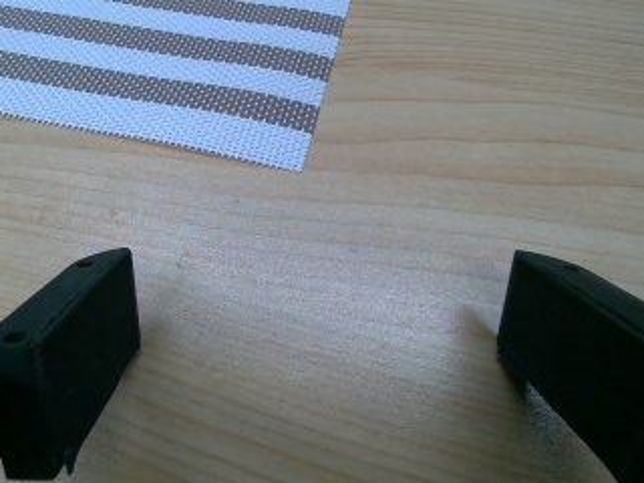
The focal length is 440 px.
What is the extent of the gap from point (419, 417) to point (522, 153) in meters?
0.083

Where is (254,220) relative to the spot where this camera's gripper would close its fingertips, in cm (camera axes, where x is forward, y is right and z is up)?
(0.3, -1.6, 1.2)

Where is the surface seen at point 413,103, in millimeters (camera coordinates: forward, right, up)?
(140, 28, 43)

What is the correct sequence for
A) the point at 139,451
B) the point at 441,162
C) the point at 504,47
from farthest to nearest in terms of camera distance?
1. the point at 504,47
2. the point at 441,162
3. the point at 139,451

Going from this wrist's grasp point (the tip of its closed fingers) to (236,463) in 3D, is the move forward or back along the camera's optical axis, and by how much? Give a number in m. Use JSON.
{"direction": "back", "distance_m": 0.024}

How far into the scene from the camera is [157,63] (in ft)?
0.460

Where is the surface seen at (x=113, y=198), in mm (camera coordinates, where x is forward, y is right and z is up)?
(115, -57, 12)

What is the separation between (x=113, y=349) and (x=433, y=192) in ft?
0.297

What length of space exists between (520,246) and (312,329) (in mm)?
59

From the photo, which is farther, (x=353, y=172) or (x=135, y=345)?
(x=353, y=172)

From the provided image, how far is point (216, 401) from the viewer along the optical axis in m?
0.094

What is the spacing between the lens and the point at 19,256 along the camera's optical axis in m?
0.105

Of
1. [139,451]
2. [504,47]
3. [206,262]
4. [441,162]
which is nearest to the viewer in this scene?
[139,451]

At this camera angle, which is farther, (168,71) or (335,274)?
(168,71)

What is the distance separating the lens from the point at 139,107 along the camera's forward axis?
131 millimetres

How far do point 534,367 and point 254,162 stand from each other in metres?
0.084

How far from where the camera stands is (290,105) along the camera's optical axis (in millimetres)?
135

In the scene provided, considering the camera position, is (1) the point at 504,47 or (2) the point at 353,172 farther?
(1) the point at 504,47

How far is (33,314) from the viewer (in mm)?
58

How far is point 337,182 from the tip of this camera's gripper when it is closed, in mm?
26

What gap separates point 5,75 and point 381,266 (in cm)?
13.5

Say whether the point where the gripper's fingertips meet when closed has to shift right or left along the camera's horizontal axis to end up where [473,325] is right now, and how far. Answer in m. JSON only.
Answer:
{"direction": "right", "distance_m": 0.038}

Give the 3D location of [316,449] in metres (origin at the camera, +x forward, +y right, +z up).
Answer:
(0.091, -0.001, -0.043)

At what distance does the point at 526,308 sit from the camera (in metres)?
0.084

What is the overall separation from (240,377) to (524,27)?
6.08 inches

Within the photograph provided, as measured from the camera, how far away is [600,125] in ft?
0.465

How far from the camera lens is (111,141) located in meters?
0.124
